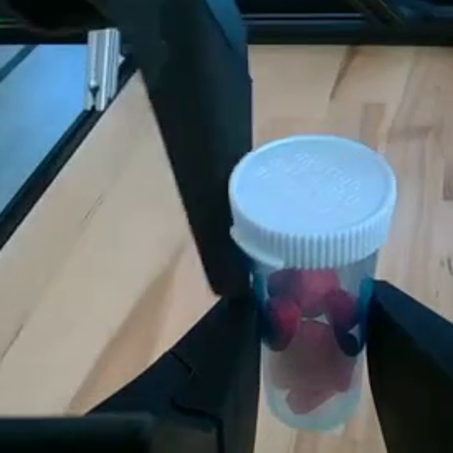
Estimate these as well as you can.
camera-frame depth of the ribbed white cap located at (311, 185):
8.6 centimetres
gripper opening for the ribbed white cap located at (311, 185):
2.5 centimetres
